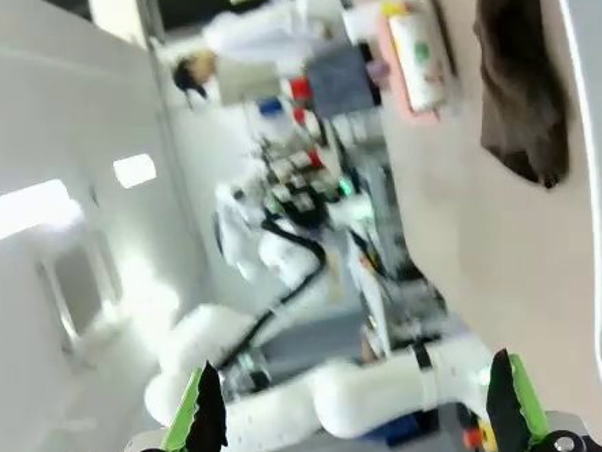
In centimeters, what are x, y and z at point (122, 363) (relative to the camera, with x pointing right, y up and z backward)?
(-126.7, -99.4, -331.4)

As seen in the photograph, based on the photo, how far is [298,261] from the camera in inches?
37.54

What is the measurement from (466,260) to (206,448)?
1.945ft

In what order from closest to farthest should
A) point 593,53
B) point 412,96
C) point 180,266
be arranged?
point 593,53 → point 412,96 → point 180,266

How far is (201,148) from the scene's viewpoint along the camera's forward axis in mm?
5906

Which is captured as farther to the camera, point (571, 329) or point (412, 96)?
point (412, 96)

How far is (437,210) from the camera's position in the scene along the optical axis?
2.441ft

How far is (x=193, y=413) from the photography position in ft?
0.36

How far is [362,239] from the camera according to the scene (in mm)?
2479

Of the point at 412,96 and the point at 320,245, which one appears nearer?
the point at 412,96

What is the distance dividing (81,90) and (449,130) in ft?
12.36

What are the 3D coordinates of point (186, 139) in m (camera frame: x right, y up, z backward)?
(-1.383, 1.049, -5.879)

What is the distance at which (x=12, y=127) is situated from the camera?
258.2 centimetres

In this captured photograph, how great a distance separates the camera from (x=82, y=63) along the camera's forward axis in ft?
12.44

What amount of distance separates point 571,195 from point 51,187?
3.16 meters

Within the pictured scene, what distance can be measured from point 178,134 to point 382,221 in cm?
416.4

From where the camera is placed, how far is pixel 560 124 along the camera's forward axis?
0.32m
